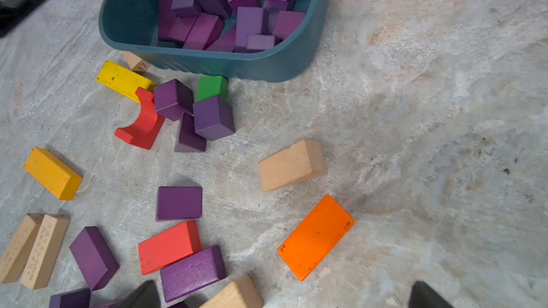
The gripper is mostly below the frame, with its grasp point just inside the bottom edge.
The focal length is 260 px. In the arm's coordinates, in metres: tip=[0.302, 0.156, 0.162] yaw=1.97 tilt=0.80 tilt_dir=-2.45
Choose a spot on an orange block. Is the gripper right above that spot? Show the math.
Orange block: pixel (317, 237)
Spot straight below the gripper: (336, 258)
Offset right in the picture ≈ -0.012 m
Offset up in the picture ≈ 0.017 m
Picture right, in the arm's axes = (cos(yaw), sin(yaw)) = (cos(1.97), sin(1.97)) = (-0.389, 0.921)
Picture up, in the arm's axes = (-sin(yaw), cos(yaw)) = (-0.921, -0.389)
Move = offset right * picture right + offset up * picture up = -0.012 * (-0.389, 0.921) + 0.017 * (-0.921, -0.389) = (-0.011, -0.018) m
New position = tip + move = (0.302, 0.156) + (-0.011, -0.018) = (0.291, 0.138) m
Distance to move = sqrt((-0.011)^2 + (-0.018)^2) = 0.021 m
Lined up (within 0.02 m)? 0.021 >= 0.02, so no
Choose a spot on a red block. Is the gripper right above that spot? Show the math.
Red block: pixel (169, 247)
Spot straight below the gripper: (336, 258)
Offset right in the picture ≈ -0.167 m
Offset up in the picture ≈ 0.005 m
Picture right, in the arm's axes = (cos(yaw), sin(yaw)) = (cos(1.97), sin(1.97)) = (-0.389, 0.921)
Picture up, in the arm's axes = (-sin(yaw), cos(yaw)) = (-0.921, -0.389)
Move = offset right * picture right + offset up * picture up = -0.167 * (-0.389, 0.921) + 0.005 * (-0.921, -0.389) = (0.060, -0.156) m
New position = tip + move = (0.302, 0.156) + (0.060, -0.156) = (0.362, 0.000) m
Distance to move = sqrt(0.060^2 + (-0.156)^2) = 0.167 m
Lined up (within 0.02 m)? 0.167 >= 0.02, so no
